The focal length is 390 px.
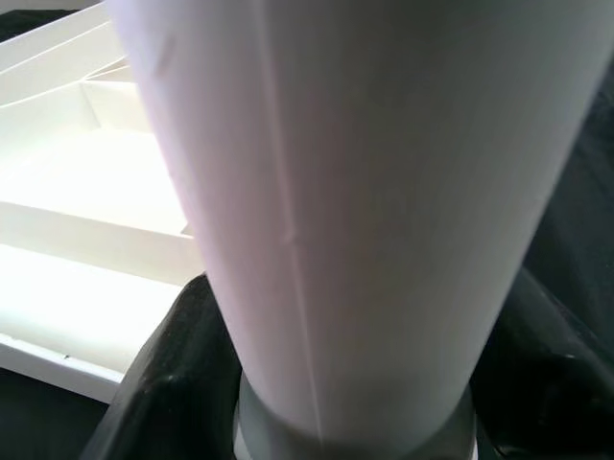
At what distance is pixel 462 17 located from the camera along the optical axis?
3.7 cm

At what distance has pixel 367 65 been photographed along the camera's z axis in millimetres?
39

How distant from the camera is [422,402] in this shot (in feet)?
0.183

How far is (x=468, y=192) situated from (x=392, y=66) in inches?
0.73

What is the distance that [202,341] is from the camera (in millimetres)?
61

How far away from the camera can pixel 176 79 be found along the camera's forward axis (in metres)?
0.044

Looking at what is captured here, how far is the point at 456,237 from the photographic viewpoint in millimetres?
51

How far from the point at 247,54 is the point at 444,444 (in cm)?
6.3

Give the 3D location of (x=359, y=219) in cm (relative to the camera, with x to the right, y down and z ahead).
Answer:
(0.6, -0.1, 4.8)

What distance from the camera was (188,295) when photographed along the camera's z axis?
7.0 centimetres

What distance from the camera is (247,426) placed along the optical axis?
0.066 metres

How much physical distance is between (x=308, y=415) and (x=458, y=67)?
0.049 m

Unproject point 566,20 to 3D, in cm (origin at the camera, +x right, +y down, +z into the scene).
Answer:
(2.6, -2.1, 4.0)

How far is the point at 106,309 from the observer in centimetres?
17.1

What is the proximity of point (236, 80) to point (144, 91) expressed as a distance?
15mm

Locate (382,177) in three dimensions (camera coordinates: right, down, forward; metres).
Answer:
(0.009, -0.006, 0.045)

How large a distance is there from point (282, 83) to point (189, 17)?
0.011 meters
